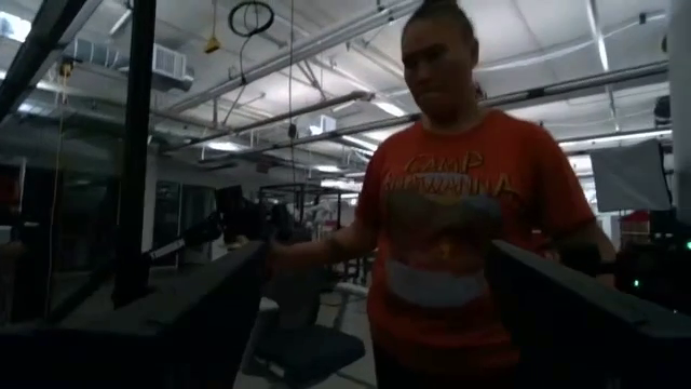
1. Using depth, how far is the orange shirt at x=464, y=216 from the spot at pixel x=69, y=69 in feet?
16.1 ft
2. From where this photo was taken, how far away is the orange shirt at x=464, y=216 in feet?
2.1 ft
3. Given 1 ft, is the spot at pixel x=532, y=237 nearer the camera than that?
no
4. I'm trying to figure out if the spot at pixel x=383, y=32 or the spot at pixel x=427, y=202 is closer to the camera. Which?
the spot at pixel x=427, y=202
5. What is the depth value of the spot at pixel x=495, y=130 in feet?
2.2 ft
